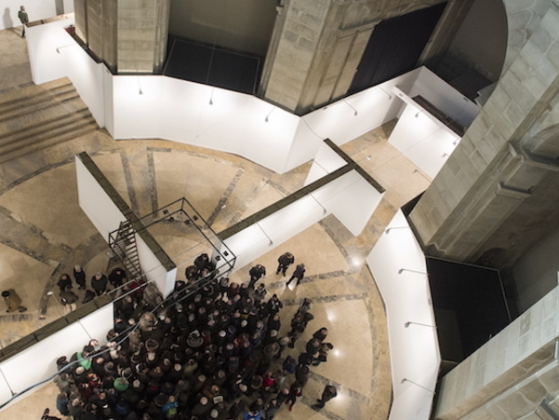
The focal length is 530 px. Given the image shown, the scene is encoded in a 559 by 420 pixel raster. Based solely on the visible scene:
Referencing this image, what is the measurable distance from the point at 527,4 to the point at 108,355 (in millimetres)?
12167

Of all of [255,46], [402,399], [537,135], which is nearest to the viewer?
[537,135]

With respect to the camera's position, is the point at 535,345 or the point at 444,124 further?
the point at 444,124

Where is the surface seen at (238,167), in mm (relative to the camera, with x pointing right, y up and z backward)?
(-1383, 1446, -17846)

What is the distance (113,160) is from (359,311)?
8.96 meters

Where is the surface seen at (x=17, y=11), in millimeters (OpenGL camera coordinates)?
(-9142, 6905, -18277)

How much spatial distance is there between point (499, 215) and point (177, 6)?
10.9m

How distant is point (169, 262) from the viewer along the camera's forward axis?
39.2 ft

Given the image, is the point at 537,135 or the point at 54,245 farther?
the point at 54,245

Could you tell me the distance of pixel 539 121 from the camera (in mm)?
11060

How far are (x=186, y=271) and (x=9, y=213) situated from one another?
5.73 metres

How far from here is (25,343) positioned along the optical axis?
10.4 meters

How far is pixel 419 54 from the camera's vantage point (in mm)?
19079

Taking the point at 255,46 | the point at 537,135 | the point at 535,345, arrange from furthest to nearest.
the point at 255,46 → the point at 537,135 → the point at 535,345

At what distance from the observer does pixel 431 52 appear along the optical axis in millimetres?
19177

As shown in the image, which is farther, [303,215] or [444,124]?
[444,124]

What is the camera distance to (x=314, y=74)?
15.5m

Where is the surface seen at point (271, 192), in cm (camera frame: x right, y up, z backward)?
(-28, 58, -1738)

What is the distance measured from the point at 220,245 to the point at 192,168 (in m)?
5.14

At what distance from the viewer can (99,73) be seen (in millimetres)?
15888

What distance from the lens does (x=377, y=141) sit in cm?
2035

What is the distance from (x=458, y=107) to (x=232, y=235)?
10369 millimetres

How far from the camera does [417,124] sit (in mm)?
18933
